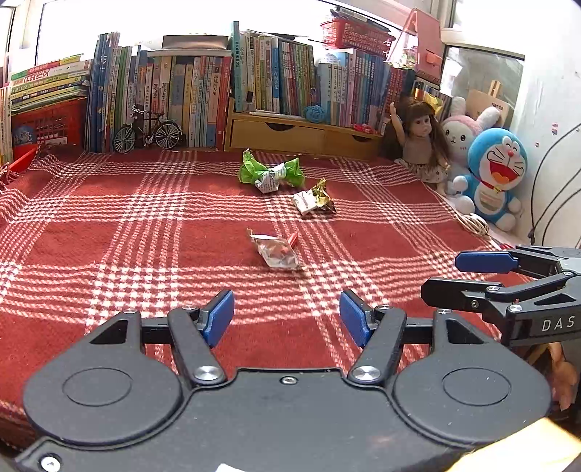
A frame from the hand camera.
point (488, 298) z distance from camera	12.1 cm
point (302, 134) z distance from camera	65.0 cm
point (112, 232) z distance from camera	27.3 cm
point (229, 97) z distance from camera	58.0 cm
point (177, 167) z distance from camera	46.6 cm
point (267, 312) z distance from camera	23.0 cm
